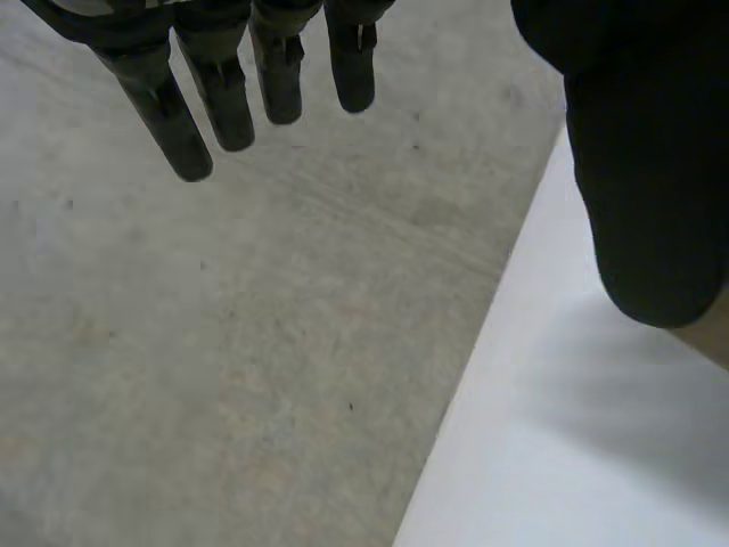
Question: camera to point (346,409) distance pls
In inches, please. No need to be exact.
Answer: Roughly 19 in.

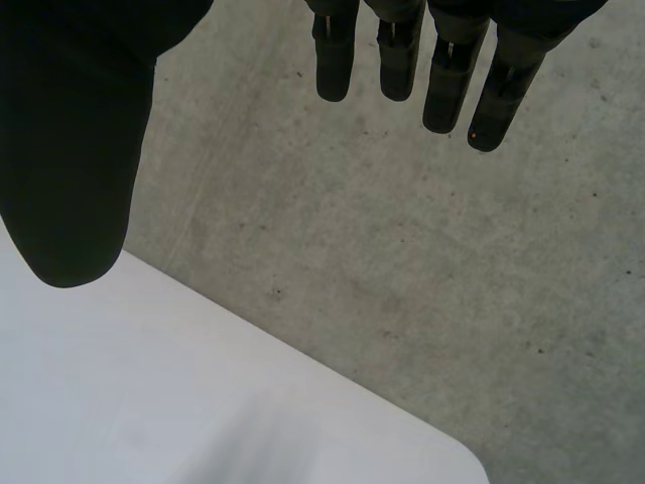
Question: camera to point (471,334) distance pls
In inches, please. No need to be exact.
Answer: Roughly 26 in.

